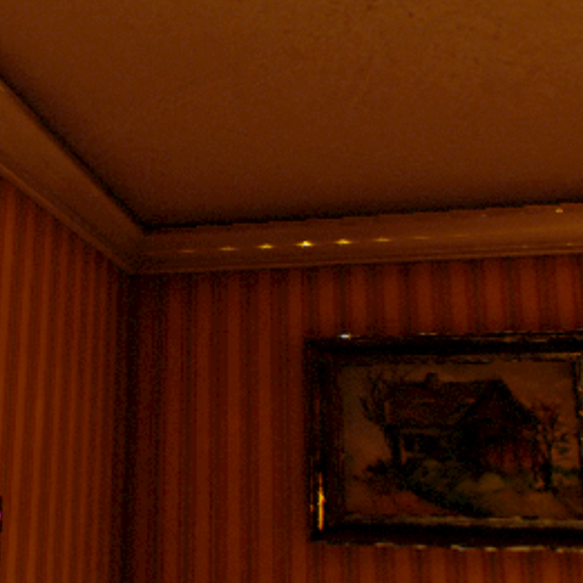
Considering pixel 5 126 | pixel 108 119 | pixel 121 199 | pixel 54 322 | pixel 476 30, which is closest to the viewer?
pixel 476 30

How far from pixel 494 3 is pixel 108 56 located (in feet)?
3.66

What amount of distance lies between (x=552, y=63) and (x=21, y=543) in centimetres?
241

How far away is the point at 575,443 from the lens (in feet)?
11.3

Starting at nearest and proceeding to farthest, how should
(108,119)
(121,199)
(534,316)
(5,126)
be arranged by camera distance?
(5,126) → (108,119) → (121,199) → (534,316)

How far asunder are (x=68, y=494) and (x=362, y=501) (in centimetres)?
140

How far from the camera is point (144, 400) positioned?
12.1 ft

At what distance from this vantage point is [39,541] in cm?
260

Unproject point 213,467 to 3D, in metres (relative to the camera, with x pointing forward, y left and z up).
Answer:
(3.57, 0.41, -0.90)

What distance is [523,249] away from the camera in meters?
3.63

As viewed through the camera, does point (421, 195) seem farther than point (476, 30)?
Yes

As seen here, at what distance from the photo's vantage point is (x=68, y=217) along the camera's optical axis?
2.93 meters

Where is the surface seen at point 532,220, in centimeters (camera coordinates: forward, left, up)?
(361, -113, 33)

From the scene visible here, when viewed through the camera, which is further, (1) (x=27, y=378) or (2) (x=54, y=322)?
(2) (x=54, y=322)

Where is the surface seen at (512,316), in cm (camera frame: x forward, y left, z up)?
(361, -104, -13)

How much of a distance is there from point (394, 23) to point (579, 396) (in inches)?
82.6

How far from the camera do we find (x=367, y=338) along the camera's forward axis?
357 cm

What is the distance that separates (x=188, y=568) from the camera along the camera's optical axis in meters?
3.47

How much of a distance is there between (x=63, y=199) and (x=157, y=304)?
1.04 m

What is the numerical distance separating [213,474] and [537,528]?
152 centimetres

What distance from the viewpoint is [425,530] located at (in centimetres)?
339

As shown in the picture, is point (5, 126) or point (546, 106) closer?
point (5, 126)

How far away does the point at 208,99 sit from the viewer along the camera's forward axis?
8.11ft
